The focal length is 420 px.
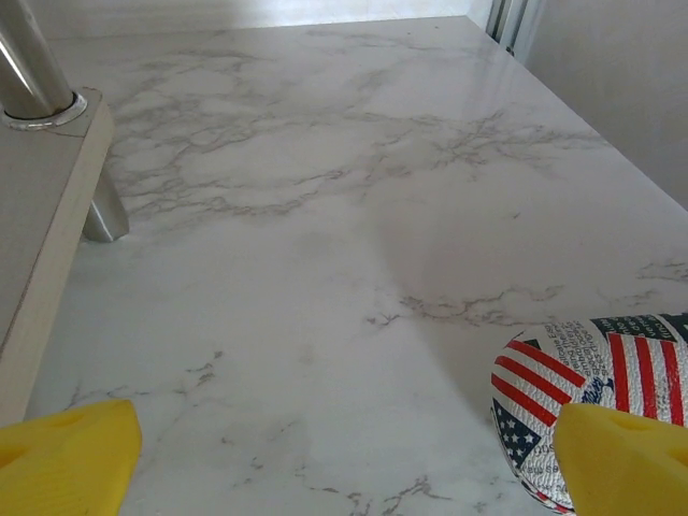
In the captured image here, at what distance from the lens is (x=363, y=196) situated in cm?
24.2

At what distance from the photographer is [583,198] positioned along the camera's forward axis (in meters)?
0.248

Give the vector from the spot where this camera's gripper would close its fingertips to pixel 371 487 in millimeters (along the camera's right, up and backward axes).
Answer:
(9, -41, -49)

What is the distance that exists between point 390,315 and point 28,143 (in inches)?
6.18

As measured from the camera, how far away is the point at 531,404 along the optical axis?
0.133 metres

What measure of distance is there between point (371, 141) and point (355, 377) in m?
0.168

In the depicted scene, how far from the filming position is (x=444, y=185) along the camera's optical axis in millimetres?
251

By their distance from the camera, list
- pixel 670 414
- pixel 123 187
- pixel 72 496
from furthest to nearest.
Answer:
pixel 123 187 > pixel 670 414 > pixel 72 496

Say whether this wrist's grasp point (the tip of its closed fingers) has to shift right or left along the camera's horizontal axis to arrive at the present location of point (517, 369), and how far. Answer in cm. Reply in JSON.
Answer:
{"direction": "right", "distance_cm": 5.8}

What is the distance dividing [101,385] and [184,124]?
0.188 meters

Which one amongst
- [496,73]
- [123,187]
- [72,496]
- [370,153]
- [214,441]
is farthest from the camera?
[496,73]

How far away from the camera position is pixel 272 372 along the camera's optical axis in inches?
6.66

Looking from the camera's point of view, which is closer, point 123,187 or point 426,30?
point 123,187

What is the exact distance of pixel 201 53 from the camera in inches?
14.16

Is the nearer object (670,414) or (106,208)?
(670,414)

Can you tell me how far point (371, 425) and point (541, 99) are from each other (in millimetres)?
289

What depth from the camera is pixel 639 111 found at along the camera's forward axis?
321mm

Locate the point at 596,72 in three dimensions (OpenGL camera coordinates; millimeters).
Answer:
(214, 160, -356)

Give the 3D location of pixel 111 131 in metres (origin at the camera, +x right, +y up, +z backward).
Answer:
(-0.102, 0.057, -0.185)

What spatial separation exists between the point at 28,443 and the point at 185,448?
8.6cm

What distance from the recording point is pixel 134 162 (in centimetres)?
25.7

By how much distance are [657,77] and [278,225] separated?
297mm

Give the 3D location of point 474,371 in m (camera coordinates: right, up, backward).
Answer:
(0.053, -0.045, -0.172)

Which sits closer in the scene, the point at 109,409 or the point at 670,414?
the point at 109,409

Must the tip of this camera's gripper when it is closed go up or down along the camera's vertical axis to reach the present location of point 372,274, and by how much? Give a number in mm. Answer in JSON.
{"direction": "up", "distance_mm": 30}

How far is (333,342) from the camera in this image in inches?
7.04

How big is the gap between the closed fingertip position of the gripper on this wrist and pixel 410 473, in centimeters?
6.8
